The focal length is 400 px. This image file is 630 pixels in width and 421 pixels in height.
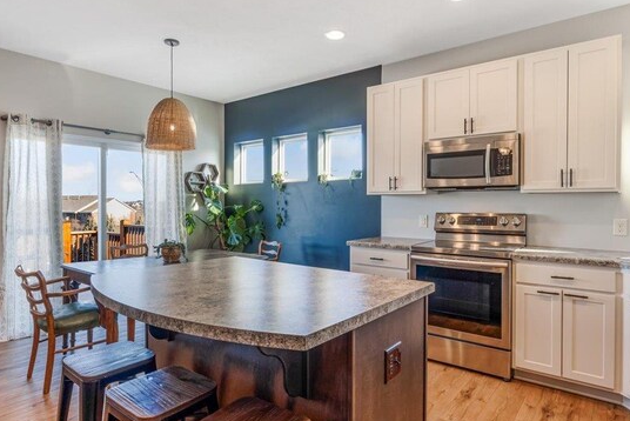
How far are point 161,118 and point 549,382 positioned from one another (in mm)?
3517

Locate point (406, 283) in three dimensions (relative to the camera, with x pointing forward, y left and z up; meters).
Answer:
(1.69, -0.38, -0.31)

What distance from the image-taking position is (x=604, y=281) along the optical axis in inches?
99.5

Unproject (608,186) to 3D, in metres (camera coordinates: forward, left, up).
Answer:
(2.76, -2.01, 0.16)

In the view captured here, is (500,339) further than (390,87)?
No

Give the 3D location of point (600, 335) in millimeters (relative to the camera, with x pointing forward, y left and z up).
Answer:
(2538, -1803, -794)

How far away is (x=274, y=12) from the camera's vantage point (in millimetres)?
3044

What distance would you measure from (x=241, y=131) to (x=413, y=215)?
2805mm

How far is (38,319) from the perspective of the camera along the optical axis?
2803mm

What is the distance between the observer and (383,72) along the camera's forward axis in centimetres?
414

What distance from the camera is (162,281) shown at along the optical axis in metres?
1.71

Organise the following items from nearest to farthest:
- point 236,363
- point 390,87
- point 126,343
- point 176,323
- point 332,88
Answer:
point 176,323, point 236,363, point 126,343, point 390,87, point 332,88

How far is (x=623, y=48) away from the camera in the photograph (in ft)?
9.59

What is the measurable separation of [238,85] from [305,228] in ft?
6.40

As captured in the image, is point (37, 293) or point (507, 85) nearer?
point (507, 85)

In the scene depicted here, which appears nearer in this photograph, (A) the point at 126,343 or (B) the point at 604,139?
(A) the point at 126,343

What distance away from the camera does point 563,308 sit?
8.72 feet

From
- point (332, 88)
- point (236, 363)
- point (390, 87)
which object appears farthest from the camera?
point (332, 88)

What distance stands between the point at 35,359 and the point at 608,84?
4707 millimetres

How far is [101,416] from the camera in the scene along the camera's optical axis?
158cm

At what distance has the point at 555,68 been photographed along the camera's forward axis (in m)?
2.93

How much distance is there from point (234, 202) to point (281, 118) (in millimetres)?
1410

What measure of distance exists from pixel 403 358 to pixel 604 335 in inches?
71.3
